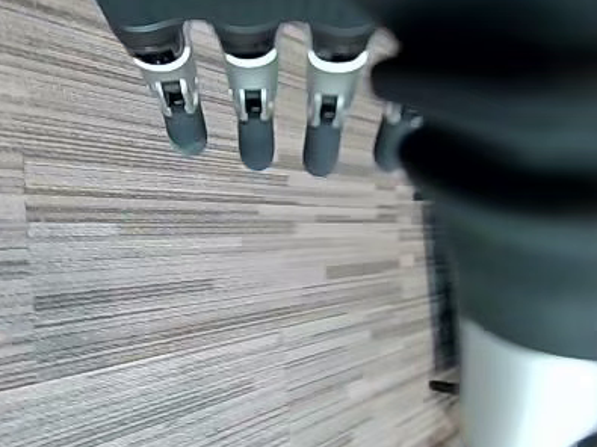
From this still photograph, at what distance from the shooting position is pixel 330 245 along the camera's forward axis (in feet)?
3.366

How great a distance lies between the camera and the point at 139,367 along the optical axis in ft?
2.299

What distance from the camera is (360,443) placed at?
41.21 inches

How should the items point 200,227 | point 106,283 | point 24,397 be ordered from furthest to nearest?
1. point 200,227
2. point 106,283
3. point 24,397

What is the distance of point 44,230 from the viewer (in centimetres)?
62.3

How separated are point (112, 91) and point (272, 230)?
0.363 meters

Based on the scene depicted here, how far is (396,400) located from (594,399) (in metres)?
1.184

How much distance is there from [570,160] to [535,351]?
0.095ft

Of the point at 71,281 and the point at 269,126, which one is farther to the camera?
the point at 71,281

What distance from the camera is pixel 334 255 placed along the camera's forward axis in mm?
1032

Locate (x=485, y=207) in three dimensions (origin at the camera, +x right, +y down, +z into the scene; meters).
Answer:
(0.027, -0.002, 0.067)

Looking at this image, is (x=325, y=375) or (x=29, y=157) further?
(x=325, y=375)

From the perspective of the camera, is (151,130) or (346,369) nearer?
(151,130)

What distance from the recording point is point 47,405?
0.608 m

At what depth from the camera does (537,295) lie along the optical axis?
2.62 inches

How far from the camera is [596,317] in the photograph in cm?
6.3

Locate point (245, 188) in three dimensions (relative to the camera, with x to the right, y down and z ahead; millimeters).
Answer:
(-96, -63, 870)

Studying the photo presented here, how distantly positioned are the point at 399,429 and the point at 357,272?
0.431 meters

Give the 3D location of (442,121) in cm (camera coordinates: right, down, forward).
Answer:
(2.1, -1.5, 6.8)

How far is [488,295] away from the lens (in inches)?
2.89

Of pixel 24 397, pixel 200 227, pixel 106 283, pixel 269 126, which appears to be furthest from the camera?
pixel 200 227

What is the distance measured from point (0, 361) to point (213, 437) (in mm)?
352

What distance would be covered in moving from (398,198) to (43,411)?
912mm
